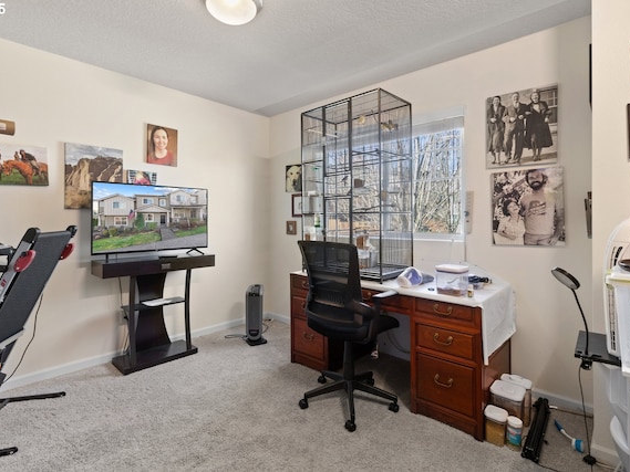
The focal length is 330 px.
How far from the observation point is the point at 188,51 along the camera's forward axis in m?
2.68

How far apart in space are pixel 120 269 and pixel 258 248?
73.9 inches

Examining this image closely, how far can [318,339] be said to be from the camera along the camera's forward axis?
9.30 ft

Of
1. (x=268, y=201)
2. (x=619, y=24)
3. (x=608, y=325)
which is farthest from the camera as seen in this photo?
(x=268, y=201)

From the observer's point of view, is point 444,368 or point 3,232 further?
point 3,232

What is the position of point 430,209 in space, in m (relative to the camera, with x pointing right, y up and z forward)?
(1.02, 0.24, 2.99)

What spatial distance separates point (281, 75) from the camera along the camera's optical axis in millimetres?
3153

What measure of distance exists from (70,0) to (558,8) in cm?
307

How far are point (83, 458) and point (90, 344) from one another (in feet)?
4.69

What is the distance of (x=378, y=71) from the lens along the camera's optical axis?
10.1 ft

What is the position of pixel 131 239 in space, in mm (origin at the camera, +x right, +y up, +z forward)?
(-1625, -29, 2919)

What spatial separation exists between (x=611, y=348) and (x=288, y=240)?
3247 mm

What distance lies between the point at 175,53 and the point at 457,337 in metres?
3.00

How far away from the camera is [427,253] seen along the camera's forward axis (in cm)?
296

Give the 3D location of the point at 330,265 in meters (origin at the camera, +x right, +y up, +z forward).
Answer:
(0.10, -0.20, 2.26)

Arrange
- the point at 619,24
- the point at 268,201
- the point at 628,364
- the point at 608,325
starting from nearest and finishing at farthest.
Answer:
1. the point at 628,364
2. the point at 608,325
3. the point at 619,24
4. the point at 268,201

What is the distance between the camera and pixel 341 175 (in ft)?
9.39

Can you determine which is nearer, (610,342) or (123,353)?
(610,342)

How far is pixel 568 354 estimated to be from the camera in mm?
2344

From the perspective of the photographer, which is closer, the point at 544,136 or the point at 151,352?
the point at 544,136

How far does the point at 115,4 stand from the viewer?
82.2 inches

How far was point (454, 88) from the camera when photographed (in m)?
2.82

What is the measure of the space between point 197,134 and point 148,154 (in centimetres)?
62
